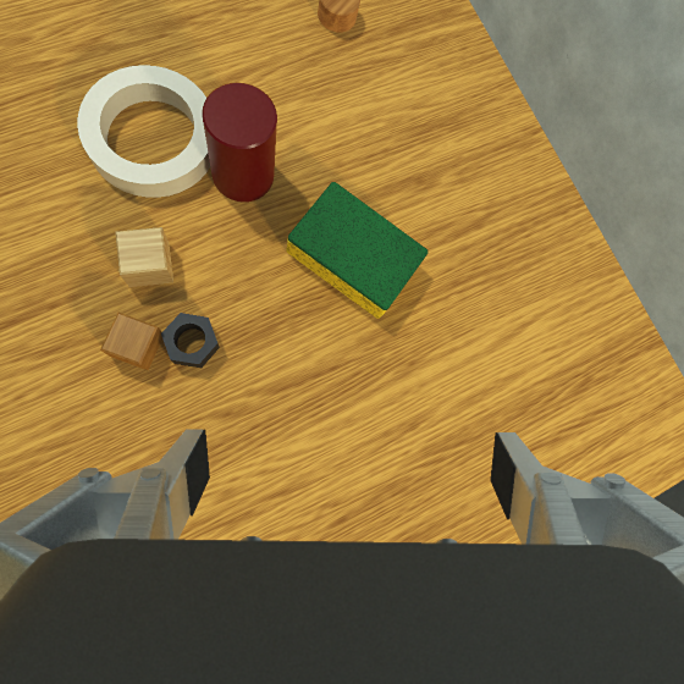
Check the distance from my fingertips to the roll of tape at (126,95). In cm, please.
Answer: 43.5 centimeters
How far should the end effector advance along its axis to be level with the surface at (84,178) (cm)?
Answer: 33.5 centimeters
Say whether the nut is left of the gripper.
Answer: yep
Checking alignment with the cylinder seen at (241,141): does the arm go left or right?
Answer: left
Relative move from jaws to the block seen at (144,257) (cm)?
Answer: left: 16.0 centimeters / up: 1.1 centimeters / forward: 27.3 centimeters
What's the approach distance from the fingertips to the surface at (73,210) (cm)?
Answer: 31.9 centimeters
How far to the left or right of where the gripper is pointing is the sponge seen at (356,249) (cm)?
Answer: right: 0.4 centimeters
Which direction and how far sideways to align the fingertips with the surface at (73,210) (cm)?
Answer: left: 23.3 centimeters
